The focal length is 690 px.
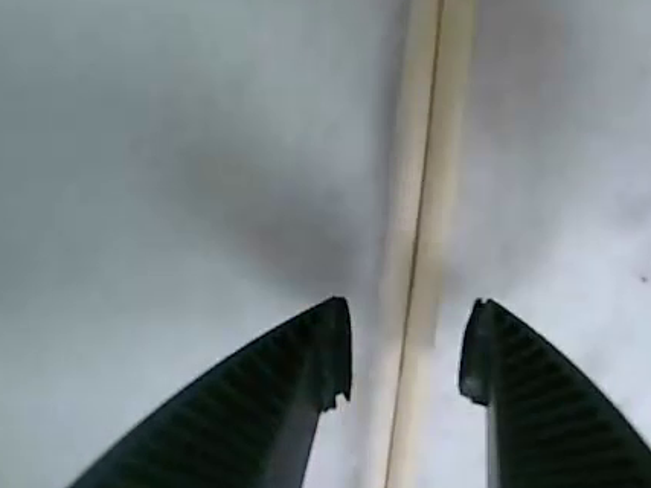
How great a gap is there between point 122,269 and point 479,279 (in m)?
0.08

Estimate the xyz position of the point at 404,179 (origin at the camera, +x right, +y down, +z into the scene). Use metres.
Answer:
(0.017, -0.014, 0.143)

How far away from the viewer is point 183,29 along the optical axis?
0.14 metres

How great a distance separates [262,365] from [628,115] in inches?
3.50

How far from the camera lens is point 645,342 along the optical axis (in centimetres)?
15.5

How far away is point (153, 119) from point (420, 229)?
0.06m

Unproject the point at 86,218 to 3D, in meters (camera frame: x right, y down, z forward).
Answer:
(-0.051, -0.006, 0.152)

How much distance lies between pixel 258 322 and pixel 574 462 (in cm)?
8.4

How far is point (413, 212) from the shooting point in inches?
5.77

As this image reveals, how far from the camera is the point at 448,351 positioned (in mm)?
158

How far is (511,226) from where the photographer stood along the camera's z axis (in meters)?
0.15

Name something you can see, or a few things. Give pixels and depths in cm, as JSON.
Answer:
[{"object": "wooden chopsticks", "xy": [426, 145], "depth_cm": 14.2}]

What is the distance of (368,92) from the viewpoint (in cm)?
14.1

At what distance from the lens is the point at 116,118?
0.14 m

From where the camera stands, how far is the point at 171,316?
0.523ft
